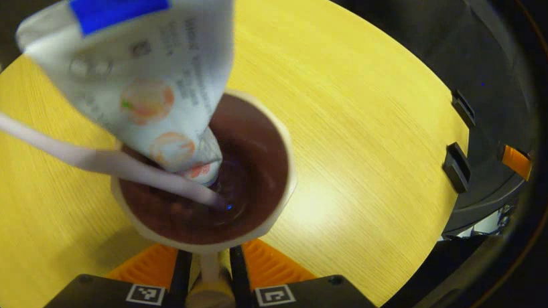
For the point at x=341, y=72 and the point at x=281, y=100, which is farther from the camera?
The point at x=341, y=72, I'd say.

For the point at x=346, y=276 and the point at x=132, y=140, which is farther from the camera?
The point at x=346, y=276, I'd say.

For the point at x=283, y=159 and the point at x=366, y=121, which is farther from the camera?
The point at x=366, y=121, I'd say.

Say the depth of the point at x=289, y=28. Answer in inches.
The camera is 10.6 inches from the point at x=289, y=28.

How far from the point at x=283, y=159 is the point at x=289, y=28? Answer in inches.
approx 10.7 inches

